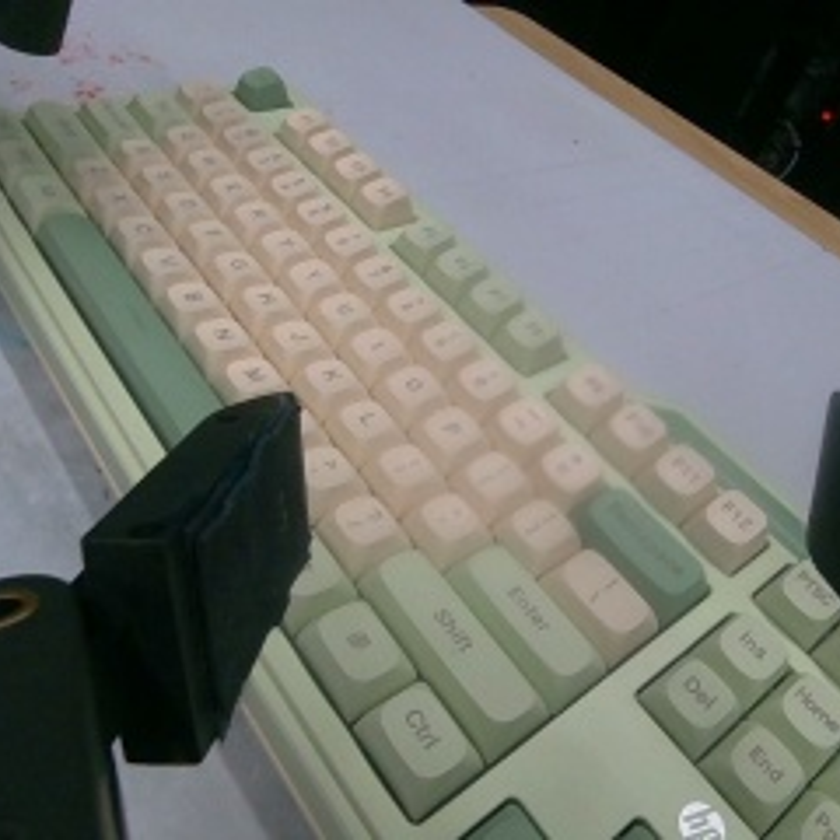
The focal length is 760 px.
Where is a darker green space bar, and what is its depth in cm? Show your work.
Position in the image: (169, 386)
Edges: (98, 339), (147, 306)
Span in pixels = sqrt((147 - 98)^2 + (339 - 306)^2) = 59 px
Actual span ≈ 1.6 cm
Depth = focal length * actual span / span in pixels = 760 * 1.6 / 59 = 20.6 cm
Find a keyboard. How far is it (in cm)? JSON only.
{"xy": [568, 659], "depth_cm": 17.0}
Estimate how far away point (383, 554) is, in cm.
17.9
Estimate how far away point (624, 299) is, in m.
0.341
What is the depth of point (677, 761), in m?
0.164
